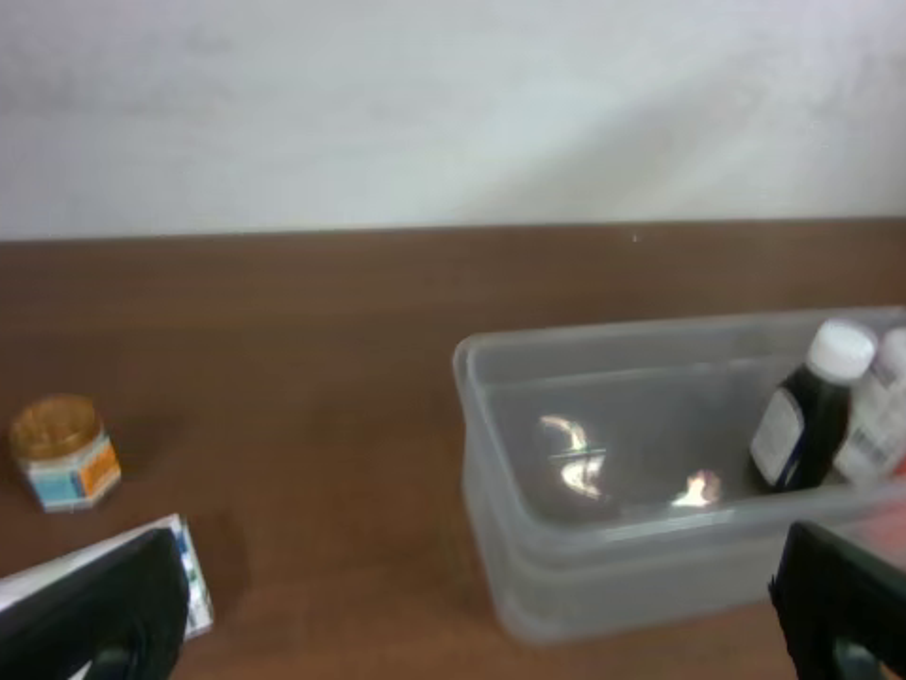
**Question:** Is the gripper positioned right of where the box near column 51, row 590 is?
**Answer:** Yes.

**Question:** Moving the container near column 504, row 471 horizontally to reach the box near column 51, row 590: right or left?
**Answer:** left

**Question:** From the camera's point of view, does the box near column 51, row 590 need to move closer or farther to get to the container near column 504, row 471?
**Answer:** farther

